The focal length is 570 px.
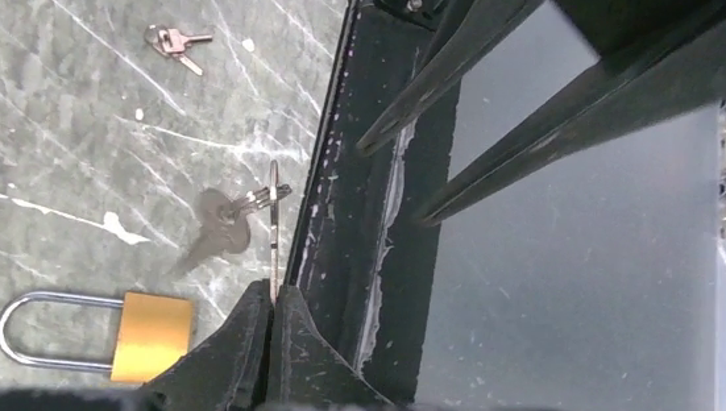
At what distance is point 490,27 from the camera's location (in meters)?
0.14

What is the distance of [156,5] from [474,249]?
1.072 feet

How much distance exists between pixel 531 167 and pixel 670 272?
1.891ft

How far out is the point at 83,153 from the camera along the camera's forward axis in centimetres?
36.4

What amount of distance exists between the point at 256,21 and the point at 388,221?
192mm

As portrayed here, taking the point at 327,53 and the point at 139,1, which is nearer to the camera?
the point at 139,1

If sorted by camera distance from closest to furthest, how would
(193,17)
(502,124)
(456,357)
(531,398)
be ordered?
(193,17) < (456,357) < (531,398) < (502,124)

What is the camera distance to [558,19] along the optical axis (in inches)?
24.90

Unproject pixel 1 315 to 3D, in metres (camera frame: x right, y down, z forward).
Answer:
(-0.214, 0.065, 0.313)

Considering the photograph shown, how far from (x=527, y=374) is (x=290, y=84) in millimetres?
323

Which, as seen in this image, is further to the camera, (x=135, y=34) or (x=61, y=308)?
(x=135, y=34)

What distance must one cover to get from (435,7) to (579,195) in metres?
0.23

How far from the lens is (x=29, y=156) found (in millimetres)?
346

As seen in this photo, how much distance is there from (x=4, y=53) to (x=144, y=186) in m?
0.12

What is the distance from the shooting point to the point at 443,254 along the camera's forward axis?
0.49 meters

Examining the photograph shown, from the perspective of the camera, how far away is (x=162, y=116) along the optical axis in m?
0.40

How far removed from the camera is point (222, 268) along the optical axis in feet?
1.30

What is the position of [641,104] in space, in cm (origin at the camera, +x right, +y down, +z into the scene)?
(6.1, -2.2, 13.3)

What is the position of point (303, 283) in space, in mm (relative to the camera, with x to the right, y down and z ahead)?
(-45, 59, 424)

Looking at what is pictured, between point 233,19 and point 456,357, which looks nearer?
point 233,19

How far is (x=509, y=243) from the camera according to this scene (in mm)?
532

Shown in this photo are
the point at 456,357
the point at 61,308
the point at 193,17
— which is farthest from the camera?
the point at 456,357

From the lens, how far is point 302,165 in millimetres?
445
